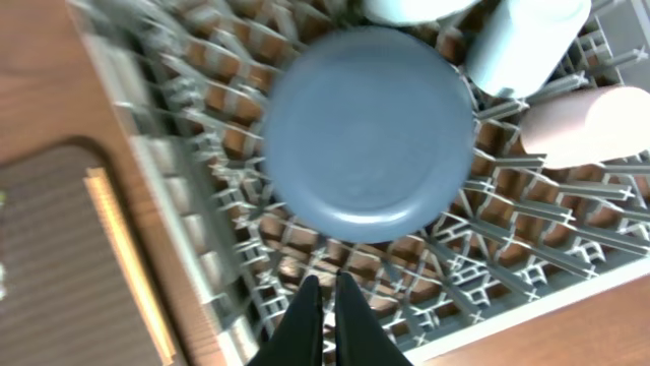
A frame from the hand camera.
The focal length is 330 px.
depth gap the surface at <480, 296> vs the surface at <502, 95>: 6cm
depth gap the surface at <228, 316> vs the surface at <413, 151>: 4cm
depth gap the surface at <476, 302> vs the surface at <321, 229>: 7cm
line length the surface at <321, 229> to the surface at <502, 95>: 21cm
the surface at <442, 205> distance to camera: 28cm
the surface at <476, 302>–the surface at <442, 205> distance: 16cm
